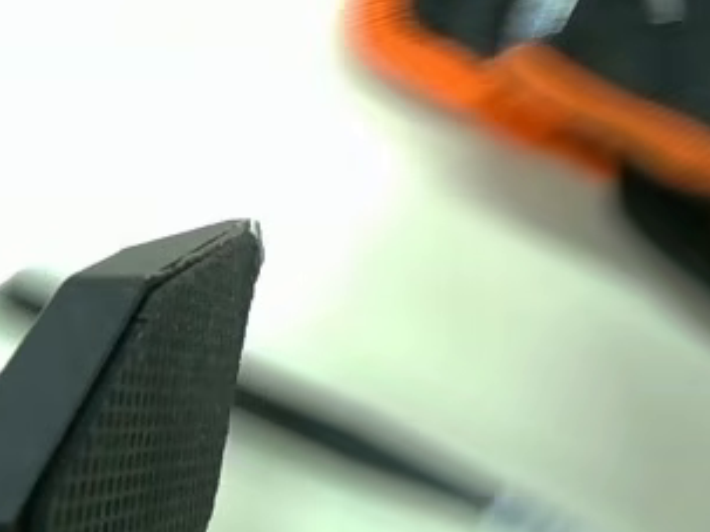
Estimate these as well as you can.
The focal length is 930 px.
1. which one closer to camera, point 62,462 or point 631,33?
point 62,462
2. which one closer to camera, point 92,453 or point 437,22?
point 92,453
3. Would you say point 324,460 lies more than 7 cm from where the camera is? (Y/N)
Y
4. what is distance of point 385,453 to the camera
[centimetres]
15.6
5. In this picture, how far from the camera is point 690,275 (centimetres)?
15.8
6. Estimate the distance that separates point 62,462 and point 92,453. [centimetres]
0.4
